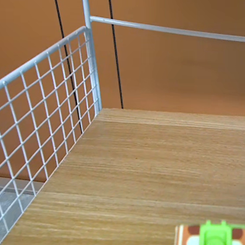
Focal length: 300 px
Going straight from the shelf at (67, 192) to the surface at (30, 7) covers 31.0 cm.
The depth at the surface at (204, 118) is 24.6 cm.
The shelf at (67, 192) appears at a camera distance of 20.6 cm.
